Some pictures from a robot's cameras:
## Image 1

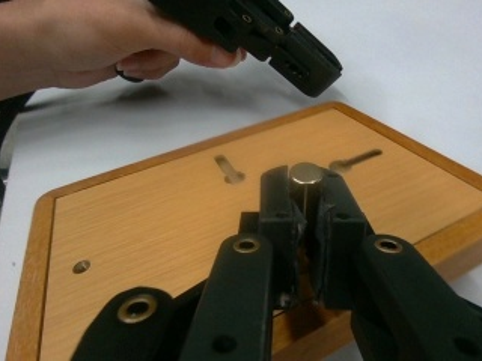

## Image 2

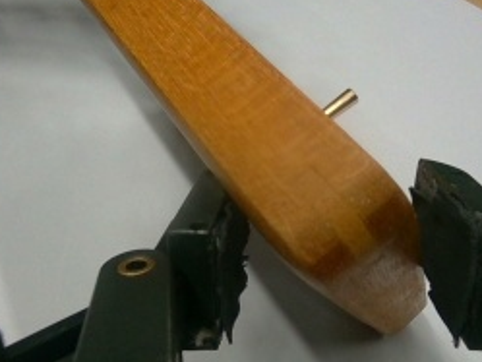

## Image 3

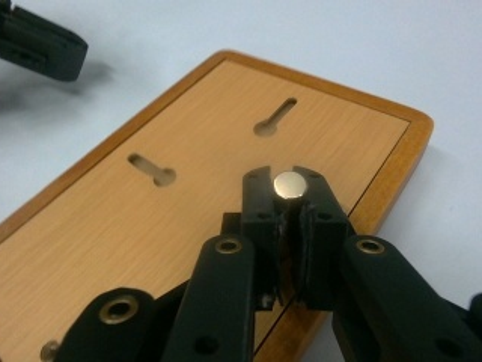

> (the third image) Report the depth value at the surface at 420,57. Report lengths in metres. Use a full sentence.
Looking through the camera, the surface at 420,57 is about 0.200 m away.
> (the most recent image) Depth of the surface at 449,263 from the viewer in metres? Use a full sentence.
Measured from the camera, the surface at 449,263 is 0.123 m away.
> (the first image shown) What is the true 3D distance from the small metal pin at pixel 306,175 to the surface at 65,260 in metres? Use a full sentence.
From the small metal pin at pixel 306,175 to the surface at 65,260 it is 0.091 m.
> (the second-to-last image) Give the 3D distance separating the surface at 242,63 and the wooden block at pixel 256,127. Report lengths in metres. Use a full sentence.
As the crow flies, the surface at 242,63 to the wooden block at pixel 256,127 is 0.022 m.
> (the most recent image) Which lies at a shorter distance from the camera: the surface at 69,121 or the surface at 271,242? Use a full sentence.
Of the two, the surface at 69,121 and the surface at 271,242, the one nearest the camera is the surface at 271,242.
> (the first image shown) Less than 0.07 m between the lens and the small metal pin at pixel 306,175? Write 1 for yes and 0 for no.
0
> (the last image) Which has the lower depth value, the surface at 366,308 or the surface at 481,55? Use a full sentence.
Between the surface at 366,308 and the surface at 481,55, the lens is nearest to the surface at 366,308.
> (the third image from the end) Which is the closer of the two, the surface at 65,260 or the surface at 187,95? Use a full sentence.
Checking the surface at 65,260 against the surface at 187,95, the one with less depth is the surface at 65,260.
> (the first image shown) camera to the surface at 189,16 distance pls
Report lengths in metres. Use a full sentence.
The range from the camera to the surface at 189,16 is 0.181 m.
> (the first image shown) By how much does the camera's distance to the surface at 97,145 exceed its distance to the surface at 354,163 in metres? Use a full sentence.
The depth of the surface at 97,145 exceeds that of the surface at 354,163 by 0.071 m.
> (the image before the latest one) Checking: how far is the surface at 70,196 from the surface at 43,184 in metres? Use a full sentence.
The distance separating the surface at 70,196 and the surface at 43,184 is roughly 0.015 m.
